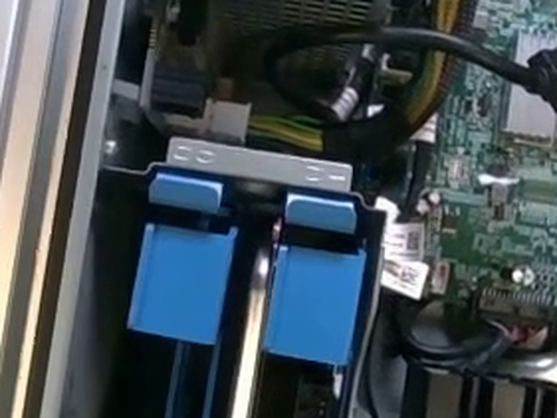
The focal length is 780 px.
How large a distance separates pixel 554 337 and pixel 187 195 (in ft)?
0.714

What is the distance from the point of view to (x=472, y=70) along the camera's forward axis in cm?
33.0

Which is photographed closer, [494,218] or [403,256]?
[403,256]

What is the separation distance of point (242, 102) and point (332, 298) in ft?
0.500

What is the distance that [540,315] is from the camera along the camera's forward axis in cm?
32.3

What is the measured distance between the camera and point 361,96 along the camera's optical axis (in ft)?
1.092

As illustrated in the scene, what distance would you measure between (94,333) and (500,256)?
18.9cm

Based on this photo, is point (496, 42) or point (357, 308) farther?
point (496, 42)

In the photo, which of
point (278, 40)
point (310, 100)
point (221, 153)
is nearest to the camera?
point (221, 153)

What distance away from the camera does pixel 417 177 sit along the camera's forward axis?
27.7 centimetres

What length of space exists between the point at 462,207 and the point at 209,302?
0.171 m

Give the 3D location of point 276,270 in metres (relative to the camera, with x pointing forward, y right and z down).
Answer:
(0.186, -0.001, 0.015)

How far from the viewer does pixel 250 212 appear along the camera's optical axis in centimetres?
19.6

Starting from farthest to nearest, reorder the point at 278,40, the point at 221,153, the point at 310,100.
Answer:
1. the point at 310,100
2. the point at 278,40
3. the point at 221,153

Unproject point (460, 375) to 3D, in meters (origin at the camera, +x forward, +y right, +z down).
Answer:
(0.253, 0.059, 0.054)

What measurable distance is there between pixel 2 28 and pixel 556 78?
23.8cm

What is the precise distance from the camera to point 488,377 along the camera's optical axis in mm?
257

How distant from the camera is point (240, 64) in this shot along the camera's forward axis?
306 mm

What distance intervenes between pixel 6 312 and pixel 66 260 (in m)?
0.191

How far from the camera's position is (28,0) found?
0.352 metres

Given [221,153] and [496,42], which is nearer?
[221,153]

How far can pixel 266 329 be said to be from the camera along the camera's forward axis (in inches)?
7.33

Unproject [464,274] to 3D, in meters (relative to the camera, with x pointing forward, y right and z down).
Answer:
(0.327, 0.077, 0.027)
